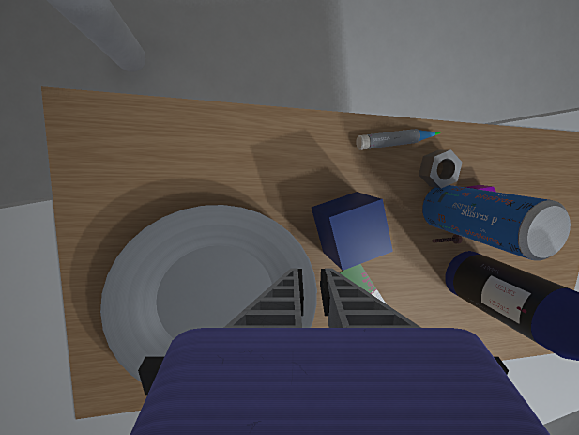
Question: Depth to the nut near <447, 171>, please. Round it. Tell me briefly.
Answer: Seen from the camera, the nut near <447, 171> lies at a depth of 15 in.

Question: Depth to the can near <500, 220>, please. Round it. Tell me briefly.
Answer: Seen from the camera, the can near <500, 220> lies at a depth of 11 in.

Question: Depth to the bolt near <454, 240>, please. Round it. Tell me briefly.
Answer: Seen from the camera, the bolt near <454, 240> lies at a depth of 16 in.

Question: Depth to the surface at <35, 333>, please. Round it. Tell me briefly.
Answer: Seen from the camera, the surface at <35, 333> lies at a depth of 12 in.

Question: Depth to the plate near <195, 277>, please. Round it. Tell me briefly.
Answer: Seen from the camera, the plate near <195, 277> lies at a depth of 13 in.

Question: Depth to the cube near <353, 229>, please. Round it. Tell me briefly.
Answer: Seen from the camera, the cube near <353, 229> lies at a depth of 12 in.

